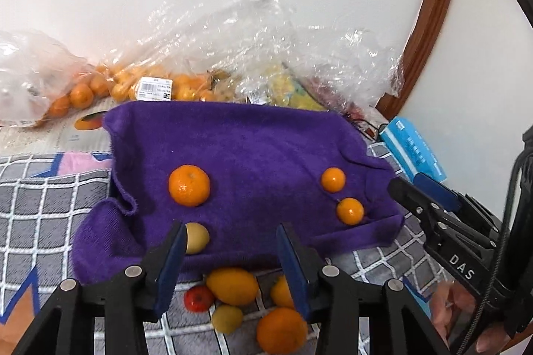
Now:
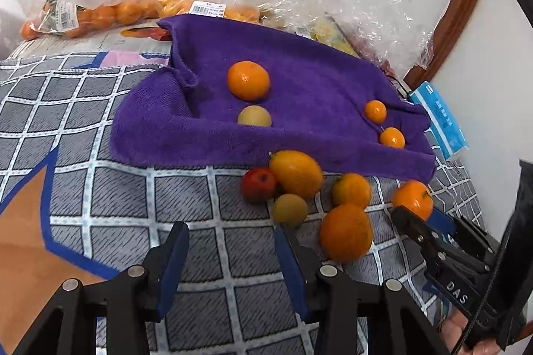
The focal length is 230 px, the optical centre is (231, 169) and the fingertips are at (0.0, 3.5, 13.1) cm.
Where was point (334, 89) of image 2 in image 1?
[289, 161]
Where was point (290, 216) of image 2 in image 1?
[225, 325]
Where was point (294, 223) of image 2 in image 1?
[230, 329]
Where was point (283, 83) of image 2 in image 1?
[229, 174]
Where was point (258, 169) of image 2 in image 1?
[195, 288]
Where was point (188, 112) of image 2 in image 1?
[131, 240]
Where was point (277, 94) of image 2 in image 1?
[221, 191]
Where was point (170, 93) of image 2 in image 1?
[111, 228]
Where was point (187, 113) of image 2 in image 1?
[129, 244]
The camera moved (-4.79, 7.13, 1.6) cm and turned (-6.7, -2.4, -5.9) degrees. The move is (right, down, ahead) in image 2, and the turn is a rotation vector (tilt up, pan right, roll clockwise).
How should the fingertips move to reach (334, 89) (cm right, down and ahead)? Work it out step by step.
In image 1: (289, 161)
Lens distortion: too large to triangulate
Estimated depth ≈ 27.8 cm
Right of the camera ≈ 14.1 cm
Down from the camera ≈ -10.9 cm
From the fingertips = (right, down, depth) − fingertips = (14.1, -10.9, 27.8) − (0.0, 3.5, 13.1) = (14.1, -14.4, 14.7) cm
Between the fingers? no
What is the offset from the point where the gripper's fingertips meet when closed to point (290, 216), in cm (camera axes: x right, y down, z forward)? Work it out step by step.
In image 1: (225, 325)
Lens distortion: too large to triangulate
Estimated depth ≈ 14.4 cm
Right of the camera = (x − centre x) × depth ÷ focal length = (290 − 231) × 14.4 ÷ 230 = 3.7 cm
Down from the camera = (y − centre y) × depth ÷ focal length = (216 − 169) × 14.4 ÷ 230 = 2.9 cm
From the fingertips = (right, down, depth) − fingertips = (3.7, 2.9, 14.4) − (0.0, 3.5, 13.1) = (3.7, -0.6, 1.3) cm
Between the fingers? maybe
